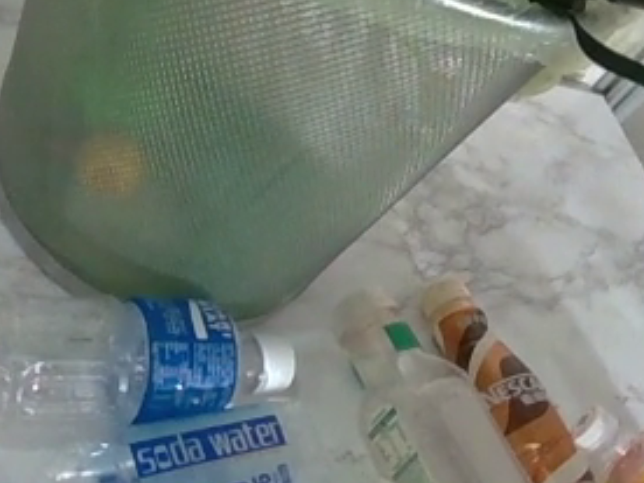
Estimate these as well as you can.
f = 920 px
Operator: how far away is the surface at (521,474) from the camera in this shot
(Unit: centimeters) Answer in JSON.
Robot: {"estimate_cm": 50.0}
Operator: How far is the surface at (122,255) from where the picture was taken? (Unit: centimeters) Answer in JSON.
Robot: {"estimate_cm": 45.1}
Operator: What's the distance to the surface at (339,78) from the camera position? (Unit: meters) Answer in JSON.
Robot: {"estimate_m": 0.353}
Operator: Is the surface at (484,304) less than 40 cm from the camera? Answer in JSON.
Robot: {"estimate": false}
